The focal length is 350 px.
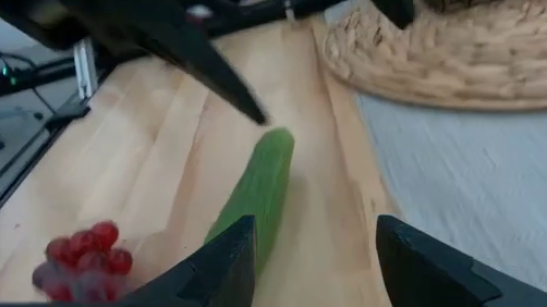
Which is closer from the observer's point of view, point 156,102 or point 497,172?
point 497,172

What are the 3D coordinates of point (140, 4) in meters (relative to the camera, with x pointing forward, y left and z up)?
(0.123, 0.045, 0.050)

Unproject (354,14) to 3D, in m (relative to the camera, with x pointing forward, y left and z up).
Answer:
(0.467, -0.107, 0.182)

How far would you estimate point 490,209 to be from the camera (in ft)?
0.640

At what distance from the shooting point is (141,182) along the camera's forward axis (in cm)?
32.0

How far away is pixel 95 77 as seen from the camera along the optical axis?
0.554 meters

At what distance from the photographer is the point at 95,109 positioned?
48.9cm

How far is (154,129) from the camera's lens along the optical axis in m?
0.395

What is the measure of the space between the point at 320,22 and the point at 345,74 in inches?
7.59

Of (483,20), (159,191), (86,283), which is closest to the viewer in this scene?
(86,283)

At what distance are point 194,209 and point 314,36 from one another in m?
0.309

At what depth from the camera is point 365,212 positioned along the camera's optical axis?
220 millimetres

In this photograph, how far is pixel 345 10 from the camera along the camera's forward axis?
49.8cm

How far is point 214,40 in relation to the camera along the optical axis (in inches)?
22.91

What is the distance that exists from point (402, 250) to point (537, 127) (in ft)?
0.706

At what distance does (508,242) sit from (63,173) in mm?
394

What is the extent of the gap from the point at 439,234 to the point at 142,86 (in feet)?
1.448

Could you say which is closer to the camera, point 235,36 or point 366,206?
point 366,206

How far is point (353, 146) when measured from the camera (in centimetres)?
27.4

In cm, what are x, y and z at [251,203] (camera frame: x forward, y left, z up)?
(21.3, 1.3, -3.0)

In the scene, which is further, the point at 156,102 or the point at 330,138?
the point at 156,102

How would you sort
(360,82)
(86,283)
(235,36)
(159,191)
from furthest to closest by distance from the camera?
(235,36), (360,82), (159,191), (86,283)

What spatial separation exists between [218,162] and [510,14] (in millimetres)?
326
